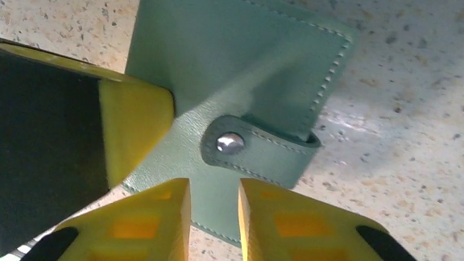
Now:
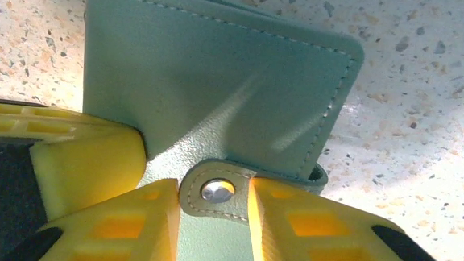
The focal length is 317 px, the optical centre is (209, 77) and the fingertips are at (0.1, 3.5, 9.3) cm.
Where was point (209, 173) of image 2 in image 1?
[225, 127]
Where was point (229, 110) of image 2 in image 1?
[246, 76]
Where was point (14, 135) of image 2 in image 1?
[85, 72]
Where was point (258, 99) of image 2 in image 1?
[271, 68]
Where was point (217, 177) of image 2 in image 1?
[231, 131]
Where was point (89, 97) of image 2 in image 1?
[132, 60]
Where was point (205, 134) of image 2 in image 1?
[225, 95]
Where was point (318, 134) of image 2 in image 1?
[316, 102]
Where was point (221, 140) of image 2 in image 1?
[238, 101]
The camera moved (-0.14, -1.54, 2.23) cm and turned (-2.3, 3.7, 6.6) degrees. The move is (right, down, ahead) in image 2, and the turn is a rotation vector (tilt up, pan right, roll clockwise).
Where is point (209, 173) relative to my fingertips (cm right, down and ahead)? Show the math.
In image 1: (225, 127)
Lens distortion: small
Corrected for the turn = (225, 127) rotated by (2.3, -3.7, -6.6) degrees = (209, 113)
Shift in y = 113 - 173 = -60 px
Pixels from centre = 113 - 77 = 36 px
Depth = (focal length * move down - pixels from centre * move ahead) / shift = (317 * (-1.54) - 36 * 2.23) / (-60) = (-488.18 - 80.28) / (-60) = -568.46 / (-60) = 9.5 cm
Right of the camera = (x - centre x) * depth / focal length = (209 - 209) * 9.5 / 317 = 0.0 cm
Down from the camera = (y - centre y) * depth / focal length = (173 - 77) * 9.5 / 317 = 2.9 cm
Offset = (right, down, depth) - fingertips = (0.0, 2.9, 9.5) - (0.1, 3.5, 9.3) = (-0.1, -0.6, 0.2) cm
Between the fingers? yes
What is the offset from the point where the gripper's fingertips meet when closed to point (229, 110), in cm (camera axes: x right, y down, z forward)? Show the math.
In image 1: (246, 76)
Lens distortion: small
Corrected for the turn = (246, 76) rotated by (2.3, -3.7, -6.6) degrees = (224, 60)
Shift in y = 60 - 110 = -50 px
Pixels from centre = 60 - 77 = -17 px
Depth = (focal length * move down - pixels from centre * move ahead) / shift = (317 * (-1.54) - (-17) * 2.23) / (-50) = (-488.18 - (-37.91)) / (-50) = -450.27 / (-50) = 9.0 cm
Right of the camera = (x - centre x) * depth / focal length = (229 - 209) * 9.0 / 317 = 0.6 cm
Down from the camera = (y - centre y) * depth / focal length = (110 - 77) * 9.0 / 317 = 0.9 cm
Offset = (right, down, depth) - fingertips = (0.6, 0.9, 9.0) - (0.1, 3.5, 9.3) = (0.5, -2.6, -0.3) cm
Between the fingers? no
